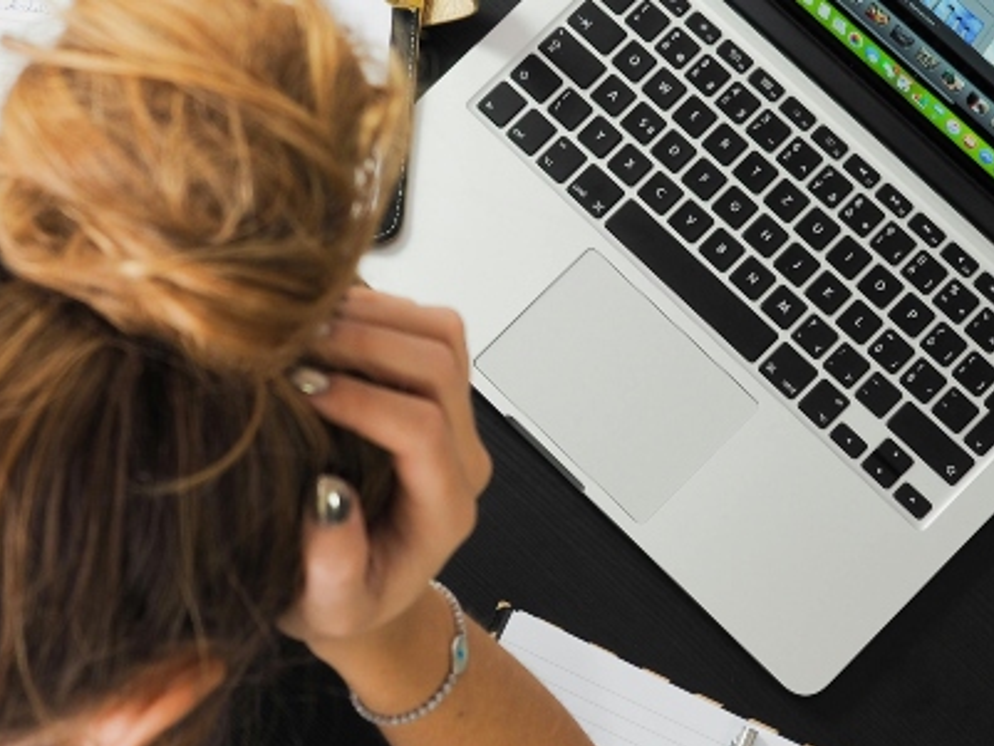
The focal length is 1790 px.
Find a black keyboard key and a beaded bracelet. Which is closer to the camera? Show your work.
Black keyboard key: pixel (692, 281), depth ≈ 80.1 cm
Beaded bracelet: pixel (442, 685), depth ≈ 66.9 cm
Depths: 66.9 < 80.1
Closer to the camera: beaded bracelet
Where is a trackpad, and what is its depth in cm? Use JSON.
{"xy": [615, 385], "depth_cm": 79.4}
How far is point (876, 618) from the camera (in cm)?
77.2
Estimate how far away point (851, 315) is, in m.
0.795
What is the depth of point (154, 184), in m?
0.452
